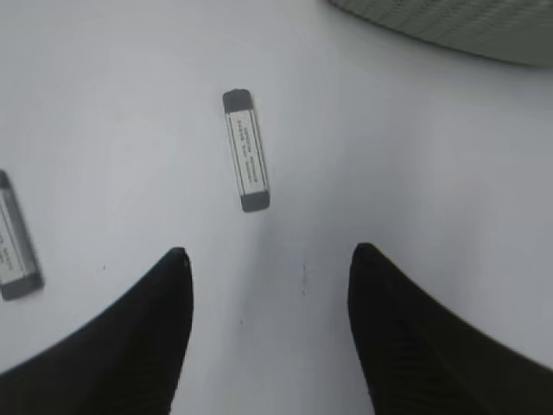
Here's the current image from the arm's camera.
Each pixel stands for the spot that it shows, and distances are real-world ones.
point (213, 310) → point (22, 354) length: 9 cm
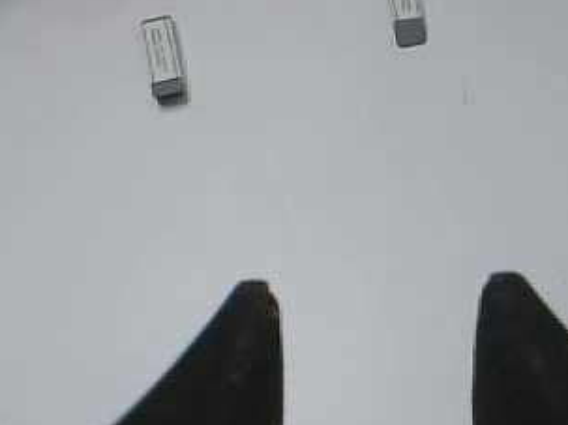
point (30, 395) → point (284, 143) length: 15 cm
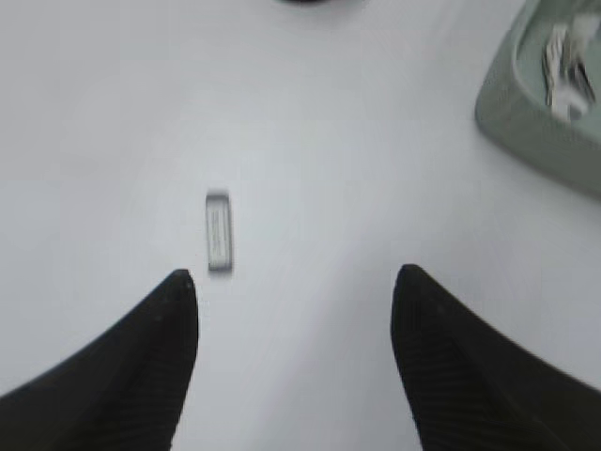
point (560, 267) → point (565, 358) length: 6 cm
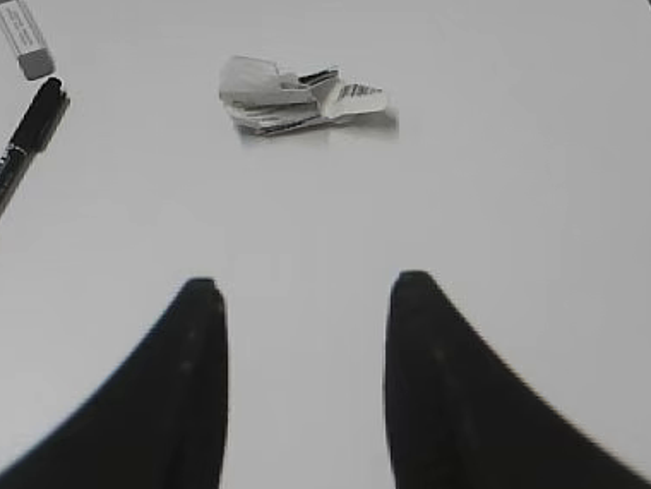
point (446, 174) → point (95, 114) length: 18 cm
